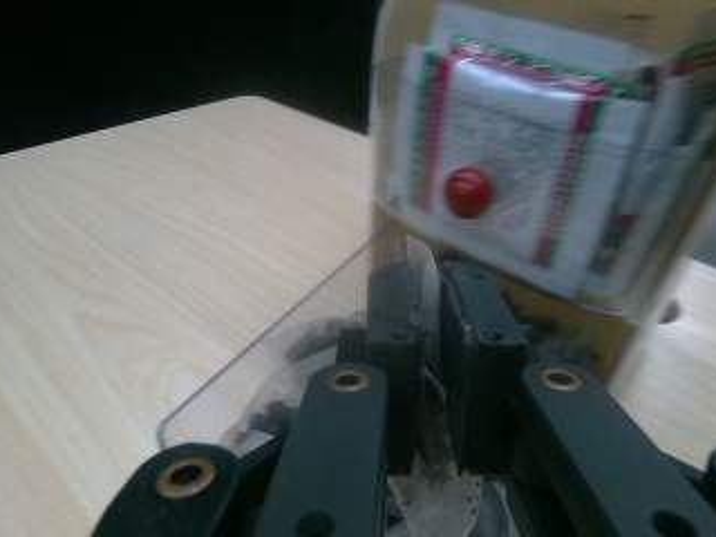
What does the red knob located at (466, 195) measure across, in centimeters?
I'd put it at 1.6 centimeters.
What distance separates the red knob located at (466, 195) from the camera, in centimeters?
It's about 15.9 centimeters away.
